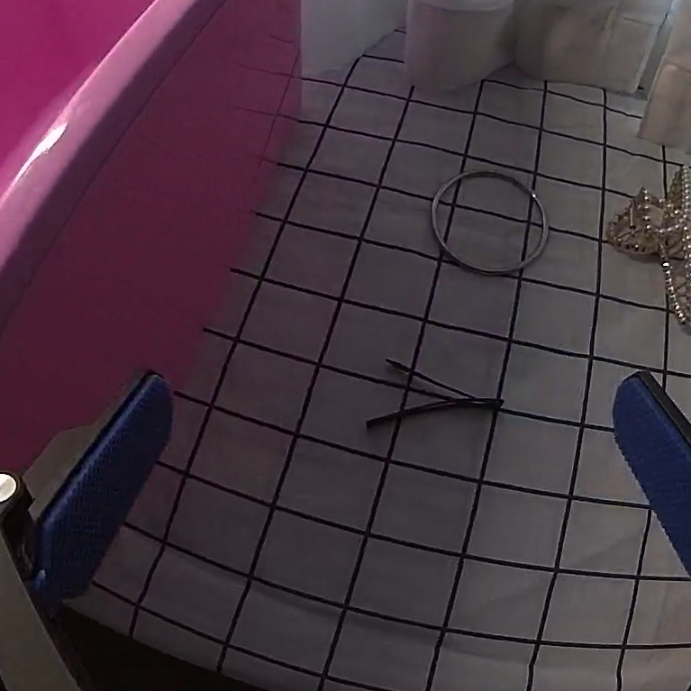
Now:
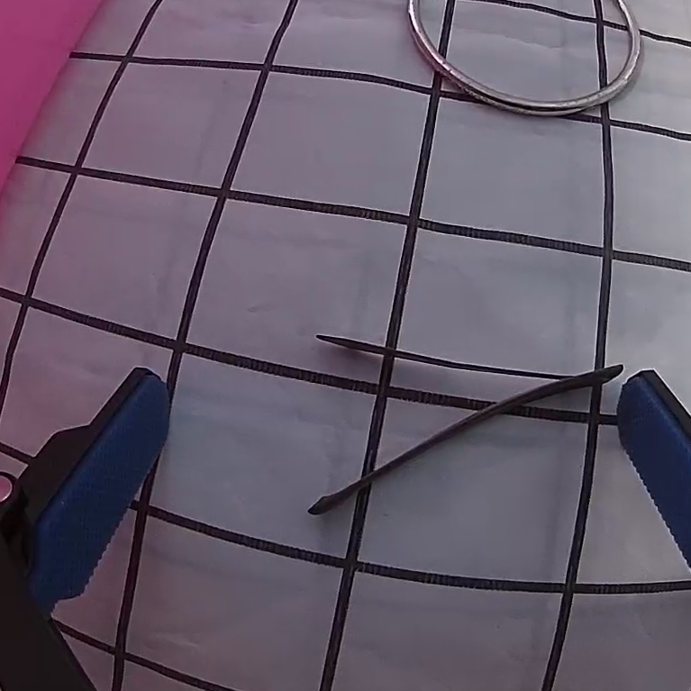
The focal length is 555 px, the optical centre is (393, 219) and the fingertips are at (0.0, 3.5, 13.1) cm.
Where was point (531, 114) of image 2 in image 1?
[484, 274]
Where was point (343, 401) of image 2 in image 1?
[388, 391]
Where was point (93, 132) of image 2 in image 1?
[270, 260]
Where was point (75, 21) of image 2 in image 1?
[252, 192]
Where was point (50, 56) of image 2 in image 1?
[243, 214]
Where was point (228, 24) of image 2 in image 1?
[338, 210]
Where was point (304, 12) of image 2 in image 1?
[378, 209]
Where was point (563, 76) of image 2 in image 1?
[503, 253]
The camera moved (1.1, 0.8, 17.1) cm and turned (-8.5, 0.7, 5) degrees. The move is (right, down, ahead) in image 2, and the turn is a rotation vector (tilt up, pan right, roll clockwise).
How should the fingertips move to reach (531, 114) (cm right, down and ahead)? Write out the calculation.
Match in image 1: (484, 274)
Lens distortion: small
Without the rotation = (484, 274) rotated by (8.5, -0.7, -5) degrees = (478, 184)
Shift in y = 184 − 114 = 70 px
Pixels from centre = 184 − 219 = -35 px
Depth = (focal length × move down − pixels from centre × move ahead) / shift = (555 × 0.8 − (-35) × 17.1) / 70 = (444 − (-598.5)) / 70 = 1042.5 / 70 = 14.9 cm
Right of the camera = (x − centre x) × depth / focal length = (531 − 393) × 14.9 / 555 = 3.7 cm
Down from the camera = (y − centre y) × depth / focal length = (114 − 219) × 14.9 / 555 = -2.8 cm
Offset = (right, down, depth) − fingertips = (3.7, -2.8, 14.9) − (0.0, 3.5, 13.1) = (3.7, -6.3, 1.8) cm
Between the fingers? no
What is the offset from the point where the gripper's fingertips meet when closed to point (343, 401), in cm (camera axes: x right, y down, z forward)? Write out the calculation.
Match in image 1: (388, 391)
Lens distortion: small
Without the rotation = (388, 391) rotated by (8.5, -0.7, -5) degrees = (392, 304)
Shift in y = 304 − 401 = -97 px
Pixels from centre = 304 − 219 = 85 px
Depth = (focal length × move down − pixels from centre × move ahead) / shift = (555 × 0.8 − 85 × 17.1) / (-97) = (444 − 1453.5) / (-97) = -1009.5 / (-97) = 10.4 cm
Right of the camera ≈ -1.0 cm
Down from the camera ≈ 3.6 cm
Offset = (right, down, depth) − fingertips = (-1.0, 3.6, 10.4) − (0.0, 3.5, 13.1) = (-1.0, 0.1, -2.7) cm
Between the fingers? maybe
